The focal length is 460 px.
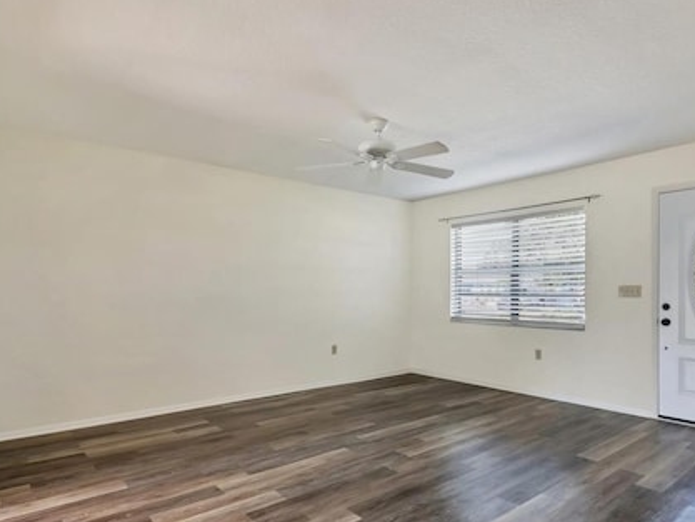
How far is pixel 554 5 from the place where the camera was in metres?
2.06

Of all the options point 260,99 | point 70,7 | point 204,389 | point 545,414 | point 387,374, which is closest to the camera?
point 70,7

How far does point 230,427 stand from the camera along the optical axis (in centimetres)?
420

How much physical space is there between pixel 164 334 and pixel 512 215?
4.02 meters

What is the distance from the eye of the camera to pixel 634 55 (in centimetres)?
240

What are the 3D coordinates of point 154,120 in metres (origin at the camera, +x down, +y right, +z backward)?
(-1.07, -1.46, -3.91)

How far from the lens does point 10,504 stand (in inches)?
113

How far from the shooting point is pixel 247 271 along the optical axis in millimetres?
5356

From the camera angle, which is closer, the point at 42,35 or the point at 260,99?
the point at 42,35

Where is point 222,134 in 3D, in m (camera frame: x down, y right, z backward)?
(-1.05, -1.01, -4.14)

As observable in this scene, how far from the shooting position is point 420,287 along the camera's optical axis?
6.59m

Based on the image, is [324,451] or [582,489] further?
[324,451]

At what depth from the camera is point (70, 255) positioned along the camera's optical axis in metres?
4.47

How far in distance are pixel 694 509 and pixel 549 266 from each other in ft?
9.94

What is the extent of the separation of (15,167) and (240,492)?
10.9ft

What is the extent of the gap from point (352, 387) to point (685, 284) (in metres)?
3.82

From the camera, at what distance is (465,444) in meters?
3.47

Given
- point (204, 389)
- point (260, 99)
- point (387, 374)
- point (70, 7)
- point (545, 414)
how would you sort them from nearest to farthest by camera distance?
1. point (70, 7)
2. point (260, 99)
3. point (545, 414)
4. point (204, 389)
5. point (387, 374)

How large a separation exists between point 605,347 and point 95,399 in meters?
4.91

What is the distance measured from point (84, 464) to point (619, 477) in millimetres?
3703

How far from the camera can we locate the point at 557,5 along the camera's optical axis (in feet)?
6.77

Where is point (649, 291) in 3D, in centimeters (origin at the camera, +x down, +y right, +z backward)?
(28, 286, -398)

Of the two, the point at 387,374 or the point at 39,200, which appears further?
the point at 387,374
